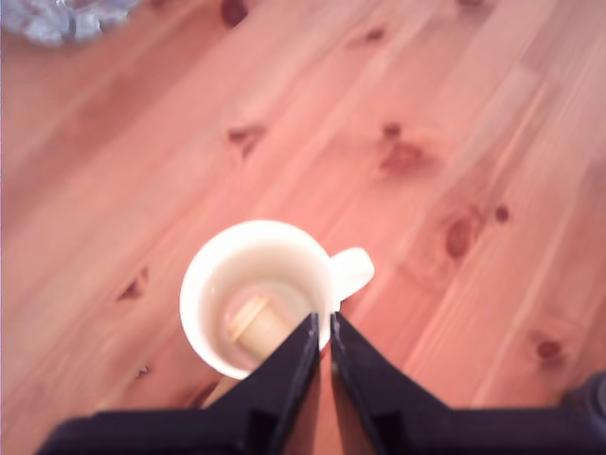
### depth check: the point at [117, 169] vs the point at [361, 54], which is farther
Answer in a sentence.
The point at [361, 54] is further.

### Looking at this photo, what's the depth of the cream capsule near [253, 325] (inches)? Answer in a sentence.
It's roughly 10.2 inches from the lens.

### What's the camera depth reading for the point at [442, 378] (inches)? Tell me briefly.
Depth: 11.1 inches.

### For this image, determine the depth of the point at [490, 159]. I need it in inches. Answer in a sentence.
That's 13.8 inches.

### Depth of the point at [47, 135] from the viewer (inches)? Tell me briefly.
Looks like 13.8 inches.

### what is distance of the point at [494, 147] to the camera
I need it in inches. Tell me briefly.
Roughly 14.0 inches.

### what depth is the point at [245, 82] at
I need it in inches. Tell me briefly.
Looks like 14.8 inches.

